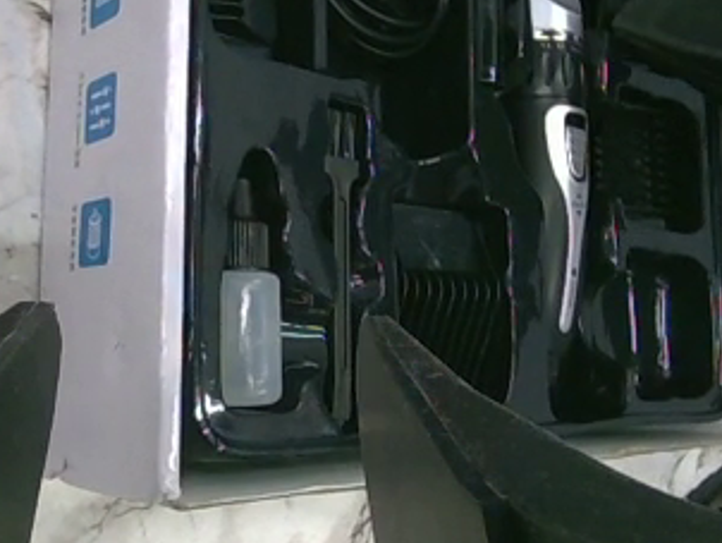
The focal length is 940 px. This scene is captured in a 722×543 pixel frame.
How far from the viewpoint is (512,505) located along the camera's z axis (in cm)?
7.7

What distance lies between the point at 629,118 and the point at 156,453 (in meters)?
0.23

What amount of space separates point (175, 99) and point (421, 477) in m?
0.12

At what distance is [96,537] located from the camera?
0.24 metres

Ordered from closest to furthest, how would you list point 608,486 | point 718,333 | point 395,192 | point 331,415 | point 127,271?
1. point 608,486
2. point 127,271
3. point 331,415
4. point 395,192
5. point 718,333

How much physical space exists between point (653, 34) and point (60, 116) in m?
0.21

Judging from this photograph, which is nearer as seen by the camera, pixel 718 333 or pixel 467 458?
pixel 467 458

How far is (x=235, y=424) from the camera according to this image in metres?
0.21

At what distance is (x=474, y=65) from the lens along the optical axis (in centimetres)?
28.6

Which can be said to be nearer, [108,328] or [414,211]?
[108,328]

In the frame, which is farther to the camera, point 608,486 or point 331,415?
point 331,415

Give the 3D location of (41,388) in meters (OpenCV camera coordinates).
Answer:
(-0.049, 0.018, 0.139)

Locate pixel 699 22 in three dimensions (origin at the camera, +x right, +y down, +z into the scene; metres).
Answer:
(0.115, -0.085, 0.332)

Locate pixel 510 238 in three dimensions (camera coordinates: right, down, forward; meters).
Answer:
(0.044, -0.010, 0.293)

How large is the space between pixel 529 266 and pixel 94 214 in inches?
5.63

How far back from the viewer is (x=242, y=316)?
0.706ft

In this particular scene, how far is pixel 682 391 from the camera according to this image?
0.36 meters

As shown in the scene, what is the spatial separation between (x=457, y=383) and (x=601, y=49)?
25.8cm

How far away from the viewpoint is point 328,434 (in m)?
0.23

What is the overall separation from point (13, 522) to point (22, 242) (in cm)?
12.4

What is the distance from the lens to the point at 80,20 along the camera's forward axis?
22.6cm

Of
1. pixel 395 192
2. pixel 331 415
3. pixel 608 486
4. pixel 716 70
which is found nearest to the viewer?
pixel 608 486

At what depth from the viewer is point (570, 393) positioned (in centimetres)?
31.5
